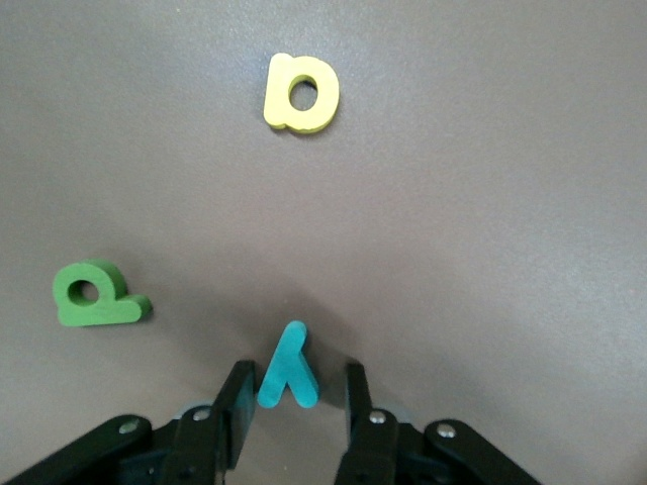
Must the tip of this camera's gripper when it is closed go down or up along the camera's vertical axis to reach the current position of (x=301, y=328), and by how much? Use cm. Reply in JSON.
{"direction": "up", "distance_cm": 2.8}

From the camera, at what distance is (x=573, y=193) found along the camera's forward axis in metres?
0.145

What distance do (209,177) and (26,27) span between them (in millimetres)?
83

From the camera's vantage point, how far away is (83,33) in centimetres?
13.9

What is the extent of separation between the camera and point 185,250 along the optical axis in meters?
0.150

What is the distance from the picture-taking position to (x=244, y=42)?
0.456ft

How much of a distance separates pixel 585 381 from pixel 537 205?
0.243 ft

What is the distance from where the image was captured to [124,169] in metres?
0.146

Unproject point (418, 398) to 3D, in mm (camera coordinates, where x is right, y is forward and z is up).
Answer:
(37, 156, -62)

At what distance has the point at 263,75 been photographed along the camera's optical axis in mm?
141

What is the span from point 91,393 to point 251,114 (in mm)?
129

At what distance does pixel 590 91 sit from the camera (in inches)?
5.50

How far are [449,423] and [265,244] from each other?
8.6 cm

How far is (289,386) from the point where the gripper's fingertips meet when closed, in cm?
0.9

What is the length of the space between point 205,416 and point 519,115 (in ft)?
0.482

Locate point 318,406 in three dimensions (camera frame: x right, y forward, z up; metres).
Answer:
(-0.003, 0.158, -0.066)

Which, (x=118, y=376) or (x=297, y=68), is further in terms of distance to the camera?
(x=118, y=376)

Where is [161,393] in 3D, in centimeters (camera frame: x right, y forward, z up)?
(-6.7, 15.8, -6.1)

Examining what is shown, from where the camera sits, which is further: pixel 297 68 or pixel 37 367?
pixel 37 367

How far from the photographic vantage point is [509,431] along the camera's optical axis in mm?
158

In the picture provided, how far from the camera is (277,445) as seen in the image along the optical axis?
0.160m

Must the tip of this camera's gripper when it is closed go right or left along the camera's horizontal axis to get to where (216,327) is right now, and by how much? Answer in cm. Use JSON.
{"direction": "left", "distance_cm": 3.2}

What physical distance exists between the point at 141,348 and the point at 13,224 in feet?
0.223

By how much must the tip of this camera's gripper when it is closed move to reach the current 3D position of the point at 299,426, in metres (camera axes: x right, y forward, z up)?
(0.000, -0.005, -0.015)

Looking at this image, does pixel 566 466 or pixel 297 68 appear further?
pixel 566 466
